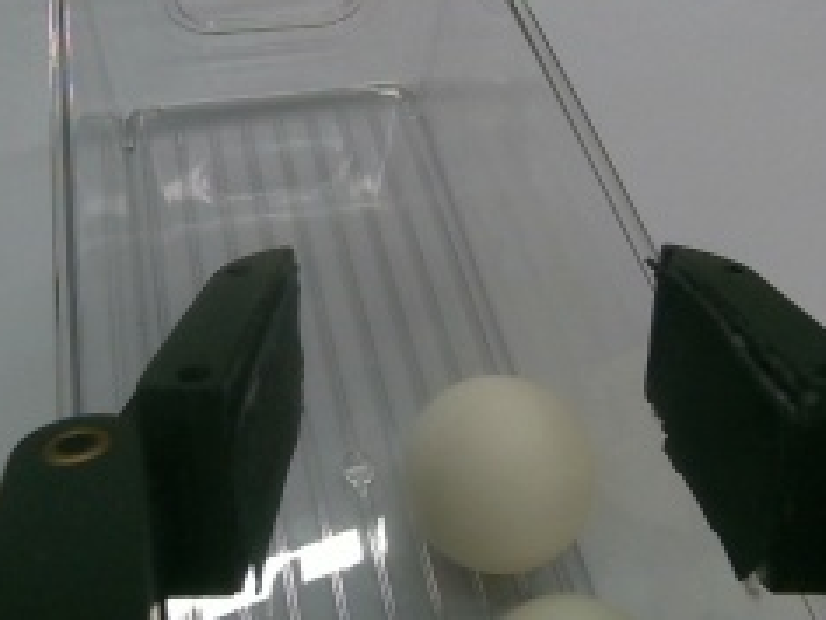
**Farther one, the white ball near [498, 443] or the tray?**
The tray, by depth.

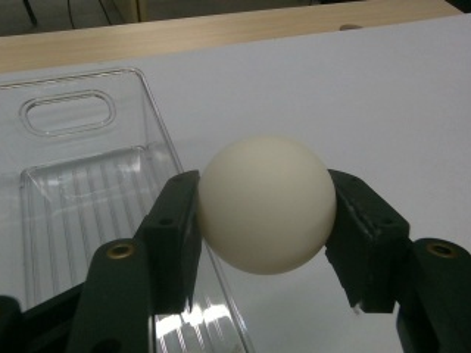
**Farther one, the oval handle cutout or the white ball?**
The oval handle cutout, by depth.

